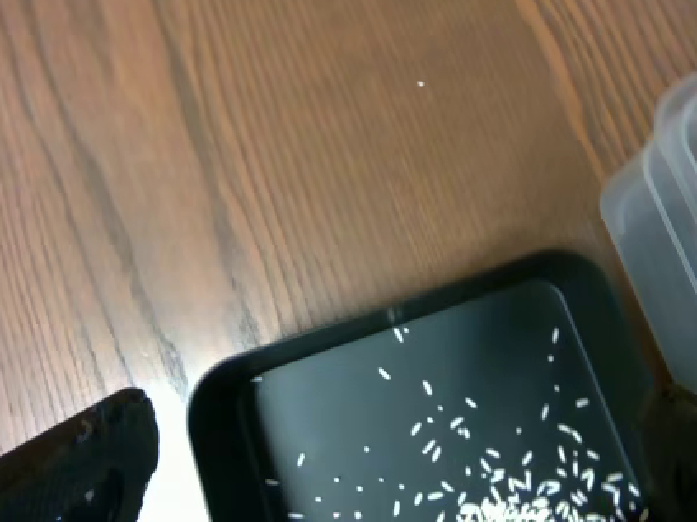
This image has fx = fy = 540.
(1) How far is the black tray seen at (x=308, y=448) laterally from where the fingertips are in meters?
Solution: 0.040 m left
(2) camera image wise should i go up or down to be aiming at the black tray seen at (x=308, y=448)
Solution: Down
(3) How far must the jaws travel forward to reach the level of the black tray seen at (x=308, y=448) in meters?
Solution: About 0.111 m
